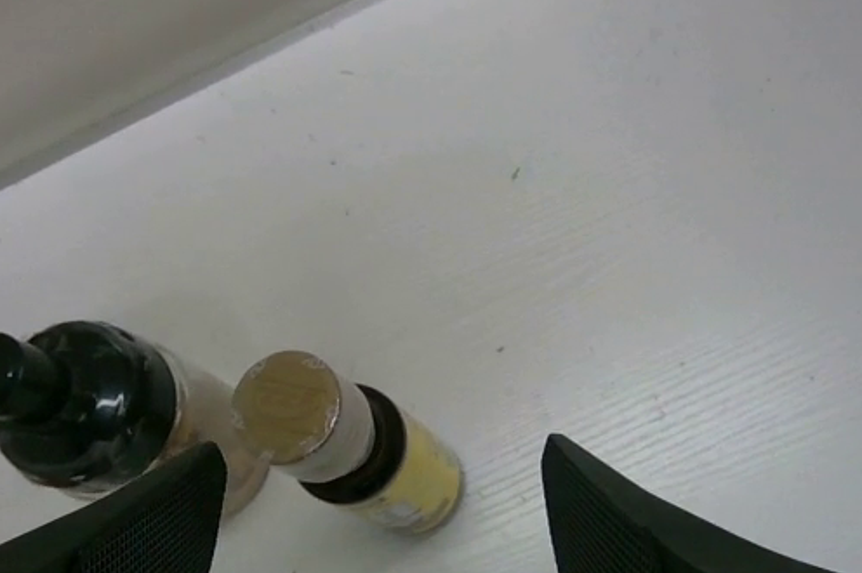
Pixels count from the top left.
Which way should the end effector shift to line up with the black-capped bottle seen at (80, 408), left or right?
left
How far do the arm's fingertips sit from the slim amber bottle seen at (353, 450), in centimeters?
2.4 cm
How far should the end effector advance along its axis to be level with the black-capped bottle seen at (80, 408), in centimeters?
4.8 cm
